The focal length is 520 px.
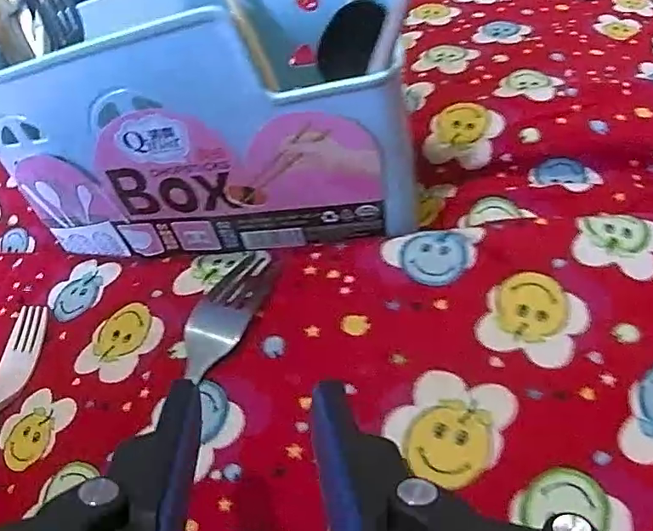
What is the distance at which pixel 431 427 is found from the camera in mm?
151

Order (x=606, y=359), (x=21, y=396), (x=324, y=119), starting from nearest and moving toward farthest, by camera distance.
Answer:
(x=606, y=359) → (x=324, y=119) → (x=21, y=396)

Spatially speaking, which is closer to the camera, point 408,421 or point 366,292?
point 408,421

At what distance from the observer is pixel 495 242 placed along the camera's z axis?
0.625 ft

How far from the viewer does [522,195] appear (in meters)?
0.226

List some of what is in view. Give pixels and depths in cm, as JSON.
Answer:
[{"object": "box", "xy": [184, 115], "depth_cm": 17.3}, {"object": "metal fork", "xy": [220, 327], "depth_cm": 18.9}]

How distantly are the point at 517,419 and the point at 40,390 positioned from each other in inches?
7.27

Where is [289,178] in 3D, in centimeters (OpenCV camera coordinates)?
(-1.4, -3.3, 19.4)

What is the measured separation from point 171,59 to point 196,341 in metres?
0.101

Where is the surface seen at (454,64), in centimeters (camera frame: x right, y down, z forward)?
(7.6, -11.5, 28.0)

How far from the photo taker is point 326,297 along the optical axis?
194 mm

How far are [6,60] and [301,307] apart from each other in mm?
191

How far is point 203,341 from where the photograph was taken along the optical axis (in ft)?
0.612

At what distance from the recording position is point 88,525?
0.066m

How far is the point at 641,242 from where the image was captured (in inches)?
6.81

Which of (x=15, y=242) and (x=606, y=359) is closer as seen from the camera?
(x=606, y=359)

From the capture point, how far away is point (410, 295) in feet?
0.609
